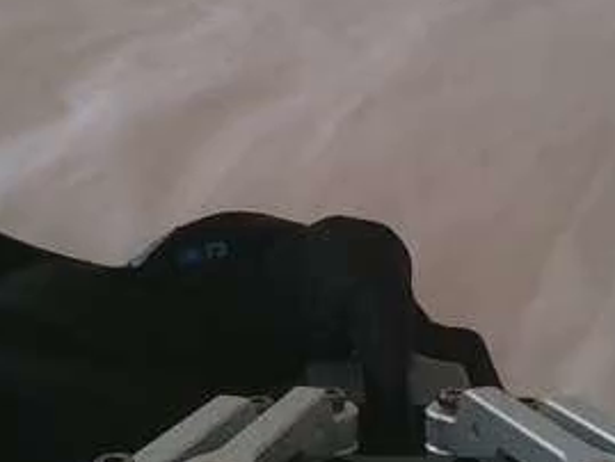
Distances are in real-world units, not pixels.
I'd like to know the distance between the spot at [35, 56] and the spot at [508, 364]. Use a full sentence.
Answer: The actual distance between the spot at [35, 56] and the spot at [508, 364] is close to 0.249 m.
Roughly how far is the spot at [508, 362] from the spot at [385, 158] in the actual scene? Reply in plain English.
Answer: Straight-line distance, the spot at [508, 362] to the spot at [385, 158]: 0.107 m.
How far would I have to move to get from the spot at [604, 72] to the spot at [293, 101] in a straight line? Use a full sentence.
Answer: From the spot at [604, 72] to the spot at [293, 101] it is 0.153 m.
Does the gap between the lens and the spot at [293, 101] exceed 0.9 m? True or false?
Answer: false
